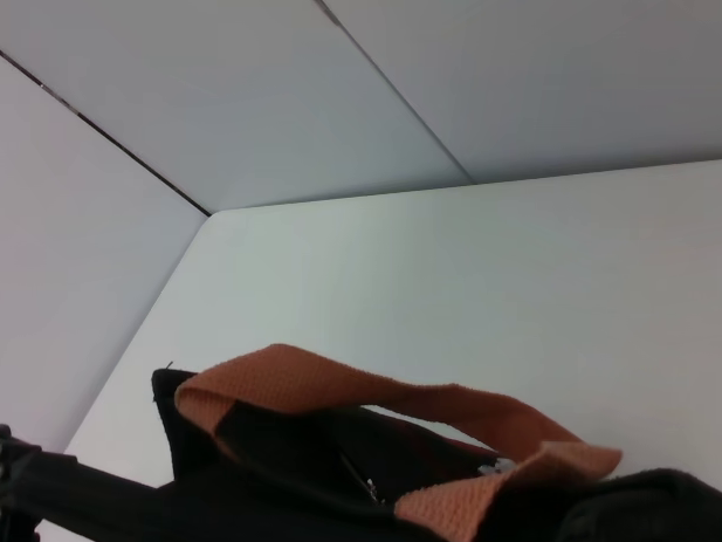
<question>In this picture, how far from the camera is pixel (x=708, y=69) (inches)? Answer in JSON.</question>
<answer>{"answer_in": 15.9}</answer>
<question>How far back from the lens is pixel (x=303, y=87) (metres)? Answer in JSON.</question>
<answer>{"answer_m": 0.581}</answer>
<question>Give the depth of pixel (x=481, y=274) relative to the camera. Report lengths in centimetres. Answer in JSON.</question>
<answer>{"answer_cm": 51.8}</answer>
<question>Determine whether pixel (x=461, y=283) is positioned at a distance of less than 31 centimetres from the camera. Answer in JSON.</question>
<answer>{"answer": false}</answer>
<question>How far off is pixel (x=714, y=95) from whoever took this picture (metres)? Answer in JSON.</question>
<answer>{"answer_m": 0.418}</answer>
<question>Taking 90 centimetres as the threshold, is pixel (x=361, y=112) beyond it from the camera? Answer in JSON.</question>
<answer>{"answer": false}</answer>
